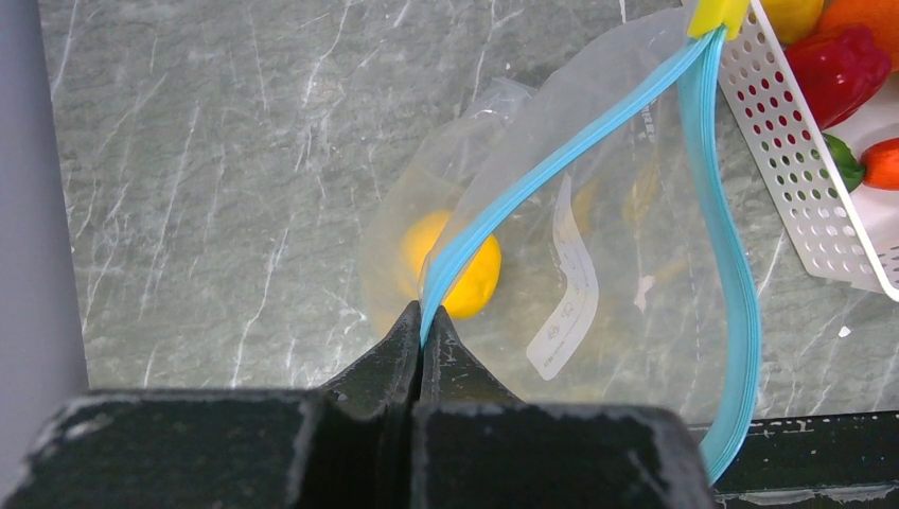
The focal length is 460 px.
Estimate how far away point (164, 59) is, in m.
0.40
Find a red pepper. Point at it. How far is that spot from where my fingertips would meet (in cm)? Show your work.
Where the fingertips would meet: at (429, 311), depth ≈ 14.9 cm
Red pepper: at (841, 66), depth ≈ 29.6 cm
Ahead = object depth - fingertip depth = 29.6 - 14.9 = 14.7 cm
Right of the fingertips ≈ 26.3 cm
Down from the fingertips ≈ -14.2 cm
Distance = √(ahead² + right² + down²) = √(14.7² + 26.3² + (-14.2)²) = 33.3 cm
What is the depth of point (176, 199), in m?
0.40
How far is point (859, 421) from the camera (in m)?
0.40
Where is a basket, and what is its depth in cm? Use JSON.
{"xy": [844, 238], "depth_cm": 32.3}
